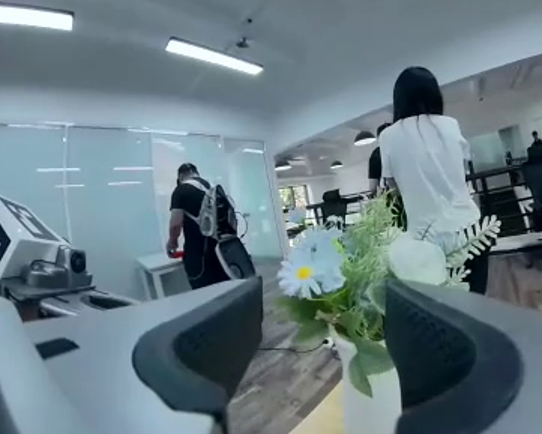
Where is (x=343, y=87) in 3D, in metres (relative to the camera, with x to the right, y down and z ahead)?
(1.165, -2.153, 3.273)

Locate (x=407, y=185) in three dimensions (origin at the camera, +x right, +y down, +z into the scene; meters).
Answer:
(0.556, -0.114, 0.820)

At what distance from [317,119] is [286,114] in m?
0.816

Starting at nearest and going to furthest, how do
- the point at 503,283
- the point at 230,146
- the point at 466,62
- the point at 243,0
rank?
the point at 503,283, the point at 466,62, the point at 243,0, the point at 230,146

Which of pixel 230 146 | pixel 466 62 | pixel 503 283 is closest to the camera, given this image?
pixel 503 283

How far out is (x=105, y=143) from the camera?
2.861 m

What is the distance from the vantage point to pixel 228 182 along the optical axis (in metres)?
4.075

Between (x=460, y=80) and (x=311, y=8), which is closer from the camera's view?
(x=460, y=80)

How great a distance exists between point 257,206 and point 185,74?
2.775 metres

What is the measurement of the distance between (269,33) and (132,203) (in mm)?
3346

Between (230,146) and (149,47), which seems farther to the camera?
(230,146)

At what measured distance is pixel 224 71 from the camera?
143.97 inches

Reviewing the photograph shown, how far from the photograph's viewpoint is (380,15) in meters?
2.413

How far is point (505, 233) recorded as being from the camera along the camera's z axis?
6.942 feet

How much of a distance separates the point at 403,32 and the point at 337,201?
9.489 feet

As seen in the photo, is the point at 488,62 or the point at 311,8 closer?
the point at 488,62

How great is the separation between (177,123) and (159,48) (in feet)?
4.087

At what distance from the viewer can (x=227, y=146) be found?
13.430ft

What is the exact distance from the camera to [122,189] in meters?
3.015

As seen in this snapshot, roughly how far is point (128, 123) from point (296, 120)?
2918 millimetres

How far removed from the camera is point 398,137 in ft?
2.612

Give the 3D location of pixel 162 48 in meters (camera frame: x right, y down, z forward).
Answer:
(-1.834, -2.509, 2.909)

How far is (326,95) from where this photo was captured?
11.590 ft
